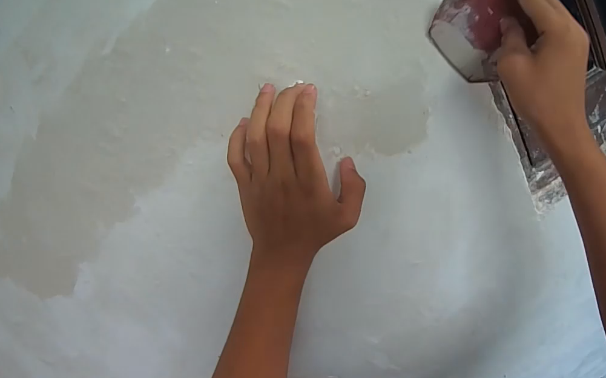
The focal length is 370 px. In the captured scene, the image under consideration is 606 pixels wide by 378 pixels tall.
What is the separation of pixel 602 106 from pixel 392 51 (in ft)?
1.047

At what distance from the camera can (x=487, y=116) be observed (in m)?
0.332

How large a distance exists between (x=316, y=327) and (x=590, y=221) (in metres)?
0.308

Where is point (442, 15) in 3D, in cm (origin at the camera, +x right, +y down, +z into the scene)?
(11.2, -15.0, 27.5)

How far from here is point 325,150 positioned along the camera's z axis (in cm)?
33.5

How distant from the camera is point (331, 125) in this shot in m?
0.327

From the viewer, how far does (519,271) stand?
40.0 cm

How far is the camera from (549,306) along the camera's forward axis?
43.7 centimetres

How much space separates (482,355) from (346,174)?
14.31 inches

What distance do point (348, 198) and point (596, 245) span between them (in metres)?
0.211

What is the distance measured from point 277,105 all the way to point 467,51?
0.172 metres

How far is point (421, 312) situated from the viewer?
40.8 cm

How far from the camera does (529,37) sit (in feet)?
0.755

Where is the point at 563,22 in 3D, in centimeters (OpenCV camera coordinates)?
(17.1, -12.0, 18.9)

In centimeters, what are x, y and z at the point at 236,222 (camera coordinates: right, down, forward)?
(-6.4, 3.1, 35.1)

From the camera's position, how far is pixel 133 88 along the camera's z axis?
0.293 meters

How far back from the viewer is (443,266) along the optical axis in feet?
1.261

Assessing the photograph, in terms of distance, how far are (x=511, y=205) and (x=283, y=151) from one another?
0.263 metres
